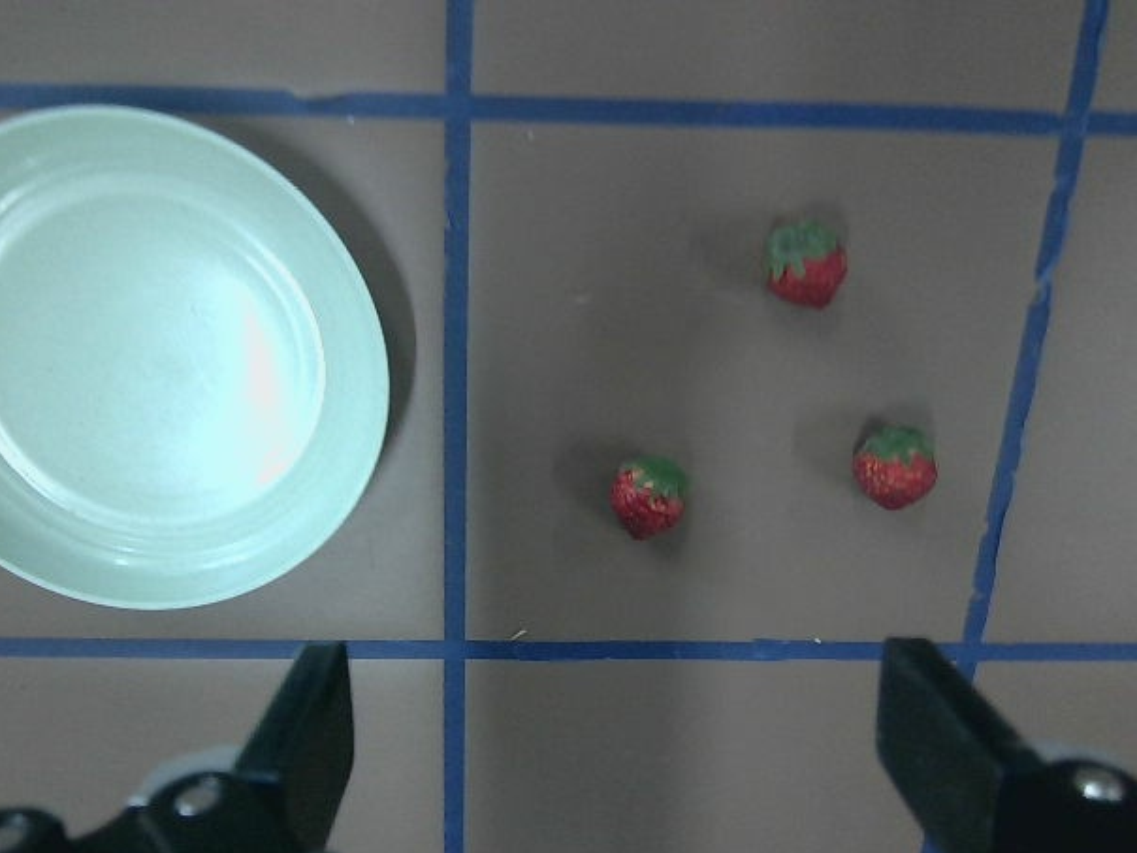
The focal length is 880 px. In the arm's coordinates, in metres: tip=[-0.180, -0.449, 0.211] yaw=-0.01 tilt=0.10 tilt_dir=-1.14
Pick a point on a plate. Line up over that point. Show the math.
Plate: at (160, 362)
Spot straight below the gripper: (566, 391)
Gap right in the picture ≈ -0.163 m
Gap up in the picture ≈ 0.017 m
Picture right, in the arm's axes = (cos(yaw), sin(yaw)) = (cos(-0.01), sin(-0.01)) = (1.000, -0.010)
Picture up, in the arm's axes = (-sin(yaw), cos(yaw)) = (0.010, 1.000)
Move = gap right × picture right + gap up × picture up = -0.163 × (1.000, -0.010) + 0.017 × (0.010, 1.000) = (-0.163, 0.019) m
Target = tip + move = (-0.180, -0.449) + (-0.163, 0.019) = (-0.343, -0.430) m
Length of the move = √((-0.163)² + 0.019²) = 0.164 m
Lined up before the move (within 0.02 m)? 0.164 ≥ 0.02, so no
